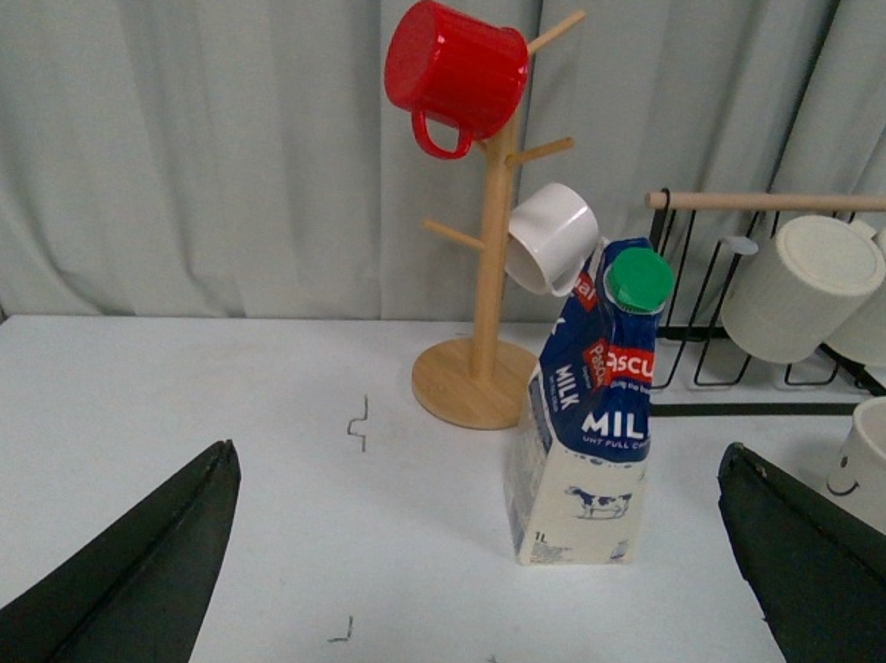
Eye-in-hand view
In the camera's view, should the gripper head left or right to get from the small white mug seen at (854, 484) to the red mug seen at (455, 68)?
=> Left
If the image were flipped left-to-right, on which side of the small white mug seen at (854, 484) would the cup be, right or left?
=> Right
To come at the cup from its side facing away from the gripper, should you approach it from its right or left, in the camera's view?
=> Right
